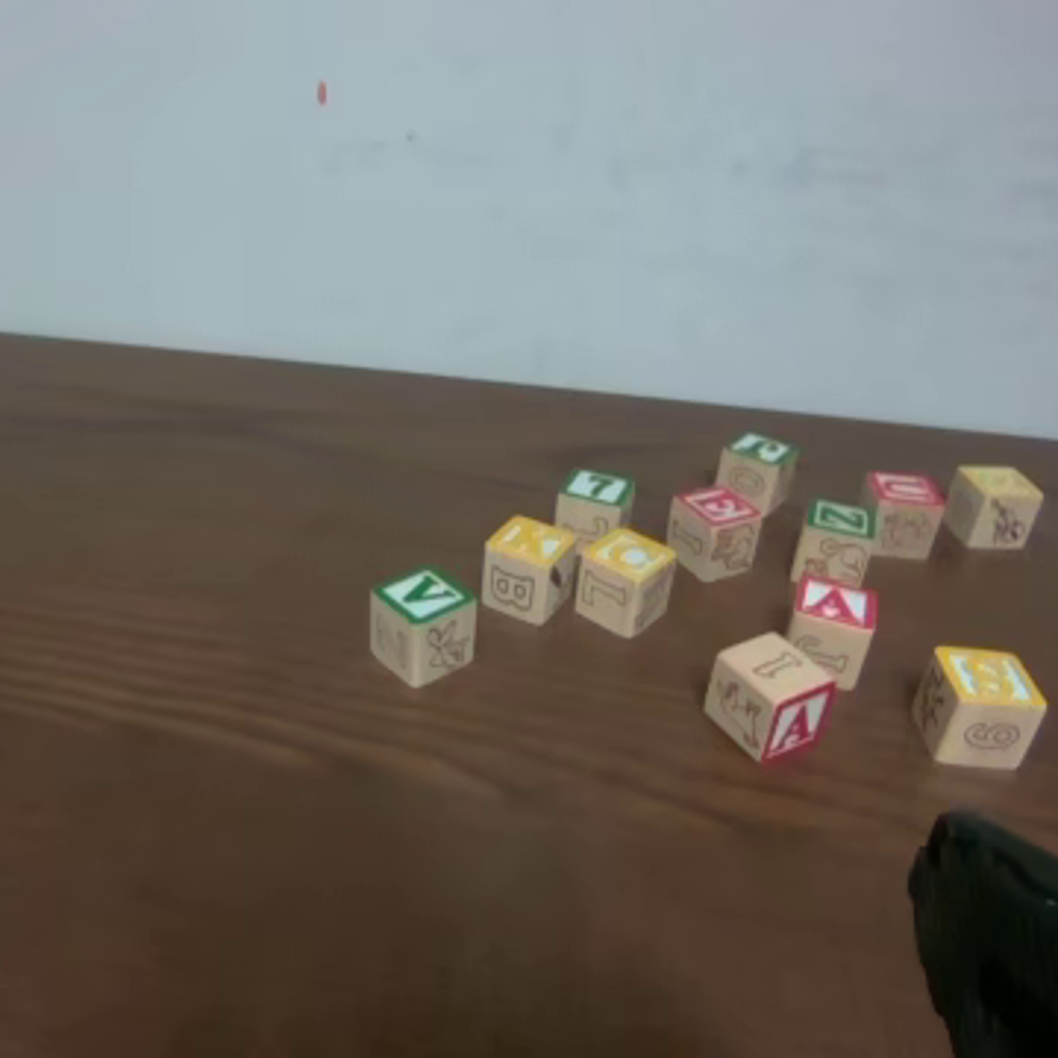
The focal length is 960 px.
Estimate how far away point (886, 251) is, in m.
0.547
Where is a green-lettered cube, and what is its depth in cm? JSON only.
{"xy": [421, 612], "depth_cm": 35.6}
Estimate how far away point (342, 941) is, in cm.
27.2
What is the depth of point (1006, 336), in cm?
55.9
